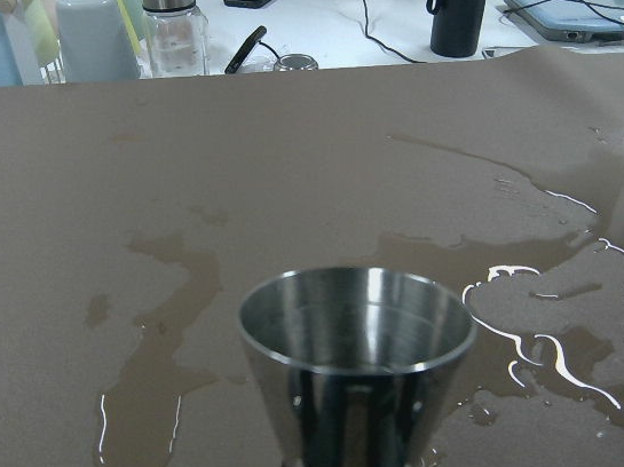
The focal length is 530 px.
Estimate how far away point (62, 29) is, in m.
0.507
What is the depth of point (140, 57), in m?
0.581
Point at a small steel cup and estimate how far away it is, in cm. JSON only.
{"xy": [355, 350], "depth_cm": 19.4}
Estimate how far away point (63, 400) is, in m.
0.229
